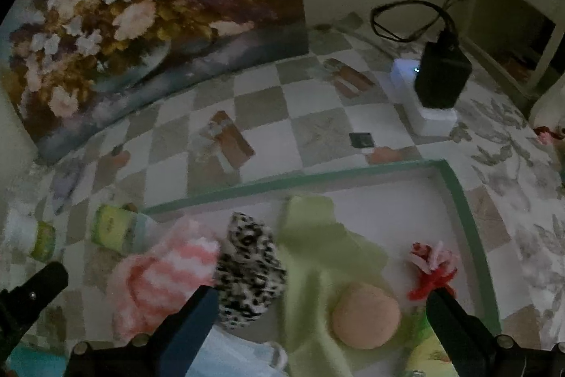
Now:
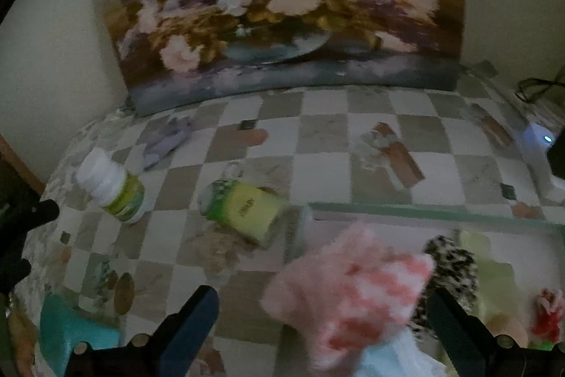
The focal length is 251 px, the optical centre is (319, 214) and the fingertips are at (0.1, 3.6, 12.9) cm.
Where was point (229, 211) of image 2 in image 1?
[100, 233]
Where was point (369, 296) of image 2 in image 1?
[160, 285]
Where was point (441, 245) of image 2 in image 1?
[233, 223]
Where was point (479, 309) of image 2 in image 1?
[321, 280]
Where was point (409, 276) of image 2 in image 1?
[184, 261]
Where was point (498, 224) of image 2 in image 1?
[336, 180]
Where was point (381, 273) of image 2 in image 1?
[162, 262]
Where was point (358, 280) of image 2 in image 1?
[147, 272]
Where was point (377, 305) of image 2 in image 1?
[171, 292]
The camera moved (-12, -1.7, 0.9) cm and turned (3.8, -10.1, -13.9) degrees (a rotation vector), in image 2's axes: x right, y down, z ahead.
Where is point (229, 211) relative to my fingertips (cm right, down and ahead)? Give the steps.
Same point in image 1: (100, 233)
Lens distortion: too large to triangulate
Depth ≈ 22.9 cm
Right of the camera ≈ -8.6 cm
Down from the camera ≈ -0.2 cm
Offset = (right, down, depth) - fingertips = (-8.6, -0.2, 22.9) - (0.1, 3.6, 12.9) = (-8.7, -3.8, 10.0) cm
Would closing now pinch that exact spot? no
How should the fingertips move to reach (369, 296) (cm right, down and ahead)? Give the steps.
Same point in image 1: (160, 285)
Lens distortion: too large to triangulate
Depth ≈ 14.3 cm
Right of the camera ≈ 3.0 cm
Down from the camera ≈ 5.0 cm
Offset = (right, down, depth) - fingertips = (3.0, 5.0, 14.3) - (0.1, 3.6, 12.9) = (2.9, 1.4, 1.4) cm
Would closing now pinch that exact spot? maybe
